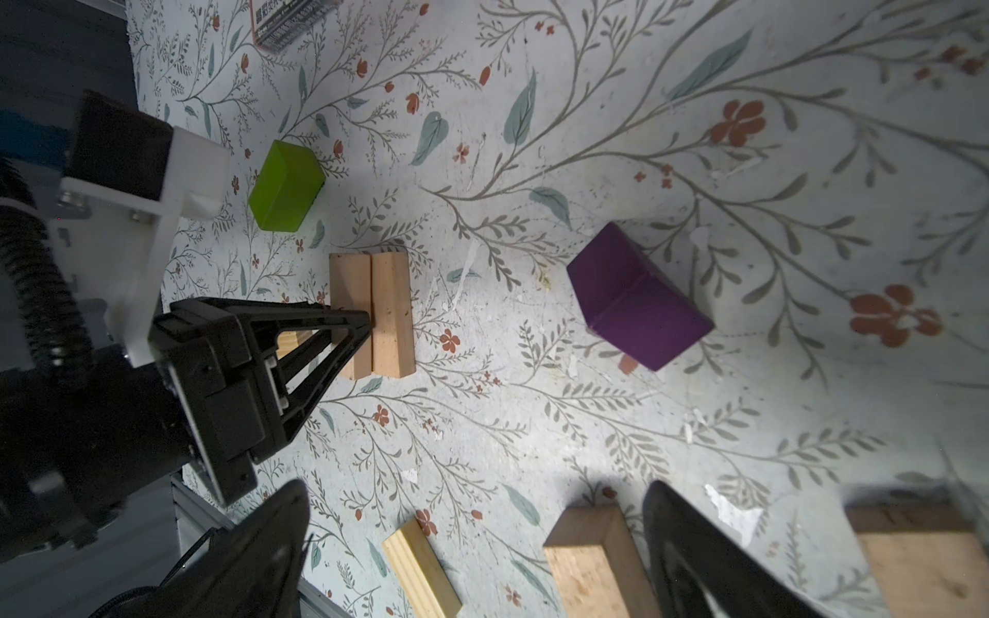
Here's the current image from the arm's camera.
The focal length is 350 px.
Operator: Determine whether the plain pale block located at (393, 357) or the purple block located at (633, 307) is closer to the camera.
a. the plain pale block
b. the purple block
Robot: b.
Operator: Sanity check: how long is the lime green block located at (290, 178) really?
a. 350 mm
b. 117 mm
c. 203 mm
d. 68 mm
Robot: d.
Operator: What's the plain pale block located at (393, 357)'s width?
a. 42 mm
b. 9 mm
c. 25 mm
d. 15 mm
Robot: c.
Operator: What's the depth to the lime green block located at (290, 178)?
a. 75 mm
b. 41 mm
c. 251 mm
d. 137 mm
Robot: c.
